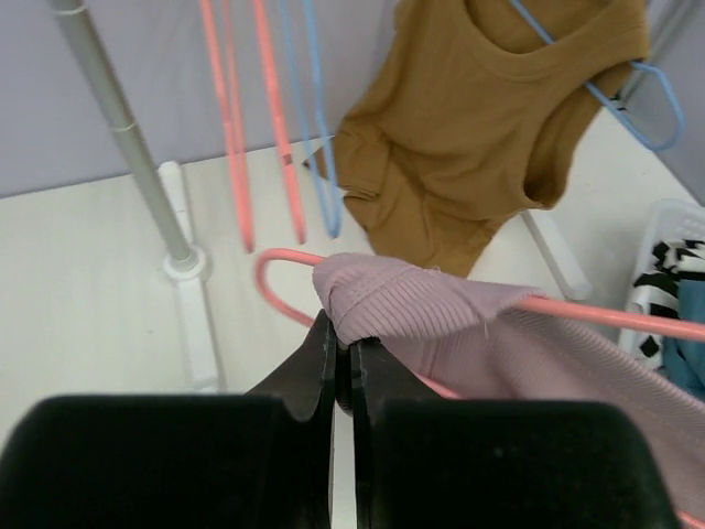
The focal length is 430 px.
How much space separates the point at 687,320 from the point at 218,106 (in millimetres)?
638

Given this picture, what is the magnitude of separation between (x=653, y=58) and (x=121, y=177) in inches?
37.70

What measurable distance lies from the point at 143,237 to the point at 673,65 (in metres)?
0.941

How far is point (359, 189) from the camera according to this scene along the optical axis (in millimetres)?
662

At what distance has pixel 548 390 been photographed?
15.2 centimetres

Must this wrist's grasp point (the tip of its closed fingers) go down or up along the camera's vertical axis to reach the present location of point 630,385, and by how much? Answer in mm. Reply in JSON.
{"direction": "down", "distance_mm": 20}

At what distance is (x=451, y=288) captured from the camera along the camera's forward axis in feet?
0.420

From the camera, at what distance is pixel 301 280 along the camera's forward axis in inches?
23.10

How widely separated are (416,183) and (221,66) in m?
0.322

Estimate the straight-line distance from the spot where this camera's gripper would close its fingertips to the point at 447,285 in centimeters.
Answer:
3.9

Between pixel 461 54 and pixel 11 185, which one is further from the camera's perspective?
pixel 11 185

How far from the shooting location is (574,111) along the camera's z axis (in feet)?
1.214

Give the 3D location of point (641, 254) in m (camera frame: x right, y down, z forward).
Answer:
(0.344, -0.017, 0.509)

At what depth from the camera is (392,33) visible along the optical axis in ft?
1.986

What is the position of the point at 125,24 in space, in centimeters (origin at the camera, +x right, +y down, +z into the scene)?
(-26.5, -28.2, 49.1)

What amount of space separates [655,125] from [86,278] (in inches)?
39.97

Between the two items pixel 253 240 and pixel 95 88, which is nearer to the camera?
pixel 95 88

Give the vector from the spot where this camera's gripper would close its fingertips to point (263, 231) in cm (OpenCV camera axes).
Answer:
(-12.9, -7.2, 47.6)

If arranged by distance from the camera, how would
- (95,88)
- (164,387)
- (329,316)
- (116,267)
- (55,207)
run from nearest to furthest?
(329,316) < (95,88) < (164,387) < (116,267) < (55,207)

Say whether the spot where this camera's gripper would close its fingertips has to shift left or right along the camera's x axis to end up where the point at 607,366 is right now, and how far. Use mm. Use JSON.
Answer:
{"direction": "right", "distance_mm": 88}

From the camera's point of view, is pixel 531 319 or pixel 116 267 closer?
pixel 531 319

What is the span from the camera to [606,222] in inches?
26.14

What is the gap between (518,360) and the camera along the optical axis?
0.506 feet

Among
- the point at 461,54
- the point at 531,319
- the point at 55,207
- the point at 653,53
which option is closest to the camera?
the point at 531,319

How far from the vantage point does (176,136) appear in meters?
0.638

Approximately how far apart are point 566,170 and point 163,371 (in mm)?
503

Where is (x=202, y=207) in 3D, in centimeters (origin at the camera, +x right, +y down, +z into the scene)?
(-22.8, -9.1, 64.2)
